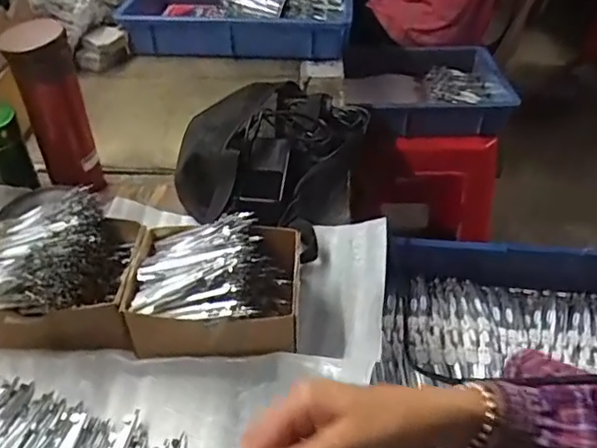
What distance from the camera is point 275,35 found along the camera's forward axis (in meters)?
0.976

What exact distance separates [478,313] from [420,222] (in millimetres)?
883

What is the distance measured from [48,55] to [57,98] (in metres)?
0.054

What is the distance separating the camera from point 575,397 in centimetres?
35.9

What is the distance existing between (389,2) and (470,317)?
987 mm

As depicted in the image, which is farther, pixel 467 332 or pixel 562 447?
pixel 467 332

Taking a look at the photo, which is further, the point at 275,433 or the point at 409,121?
the point at 409,121

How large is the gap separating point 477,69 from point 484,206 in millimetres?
431

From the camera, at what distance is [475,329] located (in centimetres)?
71.5

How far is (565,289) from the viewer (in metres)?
0.804

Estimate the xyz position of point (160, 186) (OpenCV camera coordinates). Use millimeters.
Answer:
(-186, -50, 744)

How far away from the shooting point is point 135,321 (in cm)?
49.4

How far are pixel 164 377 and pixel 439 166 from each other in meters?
0.823

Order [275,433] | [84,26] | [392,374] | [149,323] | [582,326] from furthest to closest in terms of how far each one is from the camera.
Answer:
[84,26] → [582,326] → [392,374] → [149,323] → [275,433]

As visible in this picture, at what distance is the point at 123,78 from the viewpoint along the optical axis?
3.159 ft

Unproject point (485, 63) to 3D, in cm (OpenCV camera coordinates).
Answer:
(40.5, -34.7, 124.4)

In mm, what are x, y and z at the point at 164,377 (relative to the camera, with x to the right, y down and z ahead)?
(-125, 143, 514)

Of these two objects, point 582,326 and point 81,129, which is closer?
point 81,129

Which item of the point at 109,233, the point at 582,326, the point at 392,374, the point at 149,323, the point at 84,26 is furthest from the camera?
the point at 84,26

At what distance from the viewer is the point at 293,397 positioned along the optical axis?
0.344 metres

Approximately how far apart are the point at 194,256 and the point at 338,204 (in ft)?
0.787

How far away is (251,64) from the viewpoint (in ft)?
3.276

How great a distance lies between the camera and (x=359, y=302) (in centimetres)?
58.7
